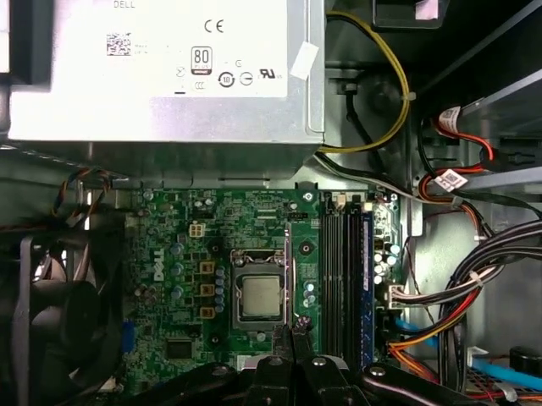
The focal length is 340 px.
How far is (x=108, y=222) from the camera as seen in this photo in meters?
0.238

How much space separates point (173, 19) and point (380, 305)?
0.811ft

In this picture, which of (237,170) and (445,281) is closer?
(237,170)

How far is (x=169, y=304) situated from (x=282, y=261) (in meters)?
0.100

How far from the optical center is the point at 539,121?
0.776ft

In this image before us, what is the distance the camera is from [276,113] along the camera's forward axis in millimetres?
139

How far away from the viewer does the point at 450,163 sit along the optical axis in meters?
0.291

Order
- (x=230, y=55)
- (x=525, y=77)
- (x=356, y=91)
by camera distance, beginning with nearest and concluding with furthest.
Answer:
(x=230, y=55) < (x=525, y=77) < (x=356, y=91)

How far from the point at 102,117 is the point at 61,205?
9.6 cm

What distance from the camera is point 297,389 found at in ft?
0.361

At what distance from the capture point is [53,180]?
200 millimetres

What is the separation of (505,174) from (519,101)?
52mm

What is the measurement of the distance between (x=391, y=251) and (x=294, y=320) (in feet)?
0.324

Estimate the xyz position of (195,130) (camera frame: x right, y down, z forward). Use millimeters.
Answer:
(-31, -32, 138)

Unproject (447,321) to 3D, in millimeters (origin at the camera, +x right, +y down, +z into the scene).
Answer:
(123, 79, 230)

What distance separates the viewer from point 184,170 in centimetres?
23.6

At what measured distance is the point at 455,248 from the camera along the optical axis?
302 mm

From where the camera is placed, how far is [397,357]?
0.250 m

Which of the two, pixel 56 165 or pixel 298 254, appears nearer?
pixel 56 165

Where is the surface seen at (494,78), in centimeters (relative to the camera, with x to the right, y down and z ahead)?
(13.3, -7.7, 19.6)

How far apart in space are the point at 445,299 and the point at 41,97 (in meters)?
0.262

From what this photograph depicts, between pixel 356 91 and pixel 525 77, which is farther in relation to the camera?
pixel 356 91

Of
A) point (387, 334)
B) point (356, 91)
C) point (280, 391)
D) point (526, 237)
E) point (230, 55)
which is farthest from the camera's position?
point (356, 91)
